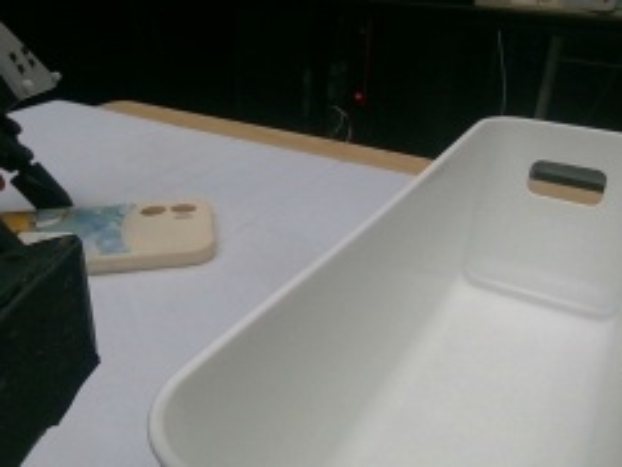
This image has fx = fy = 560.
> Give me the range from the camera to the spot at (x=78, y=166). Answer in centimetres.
The image puts the spot at (x=78, y=166) at a depth of 50.4 cm.
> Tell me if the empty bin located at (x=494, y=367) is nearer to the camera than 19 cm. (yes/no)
No
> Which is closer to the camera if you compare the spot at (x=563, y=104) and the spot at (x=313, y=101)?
Of the spot at (x=563, y=104) and the spot at (x=313, y=101), the lower depth value goes to the spot at (x=563, y=104).
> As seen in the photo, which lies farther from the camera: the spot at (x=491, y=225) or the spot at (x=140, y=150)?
Of the pair the spot at (x=491, y=225) and the spot at (x=140, y=150), the one farther out is the spot at (x=140, y=150).
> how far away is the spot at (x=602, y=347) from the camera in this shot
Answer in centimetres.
The spot at (x=602, y=347) sits 29.1 cm from the camera.
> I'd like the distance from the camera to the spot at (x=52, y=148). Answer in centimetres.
The z-distance from the camera to the spot at (x=52, y=148) is 54.2 cm.
